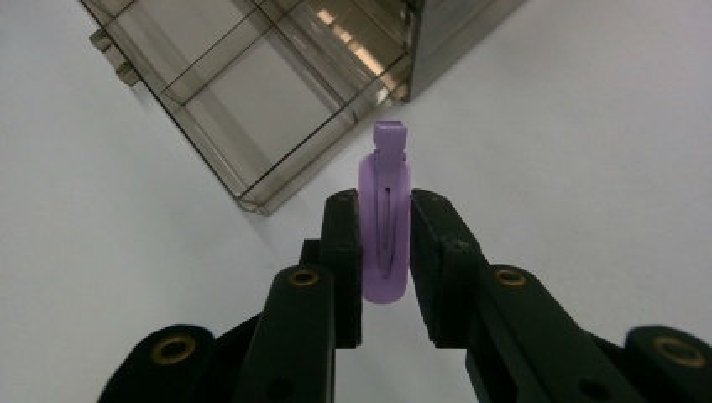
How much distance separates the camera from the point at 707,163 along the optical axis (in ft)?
0.550

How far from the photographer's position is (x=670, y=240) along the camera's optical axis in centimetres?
16.4

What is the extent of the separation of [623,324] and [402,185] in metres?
0.139

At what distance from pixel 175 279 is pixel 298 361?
0.511ft

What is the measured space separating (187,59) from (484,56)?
158mm

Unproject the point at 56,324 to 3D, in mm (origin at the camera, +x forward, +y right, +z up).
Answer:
(185, -153, -63)

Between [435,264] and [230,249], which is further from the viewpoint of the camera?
[230,249]

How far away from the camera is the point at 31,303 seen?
0.188 m

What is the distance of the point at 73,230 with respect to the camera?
0.192 m

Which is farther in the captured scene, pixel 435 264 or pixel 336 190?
pixel 336 190

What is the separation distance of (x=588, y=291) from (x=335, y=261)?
0.144 metres

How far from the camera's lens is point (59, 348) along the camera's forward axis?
184 mm

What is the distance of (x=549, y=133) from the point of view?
6.93 inches

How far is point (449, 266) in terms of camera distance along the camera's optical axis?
0.074 m

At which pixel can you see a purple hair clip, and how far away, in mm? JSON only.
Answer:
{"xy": [383, 227], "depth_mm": 98}

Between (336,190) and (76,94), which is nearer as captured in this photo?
(336,190)

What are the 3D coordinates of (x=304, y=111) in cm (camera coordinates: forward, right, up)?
(18.8, -2.6, 4.6)

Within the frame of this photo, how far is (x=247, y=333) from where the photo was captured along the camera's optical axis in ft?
0.219
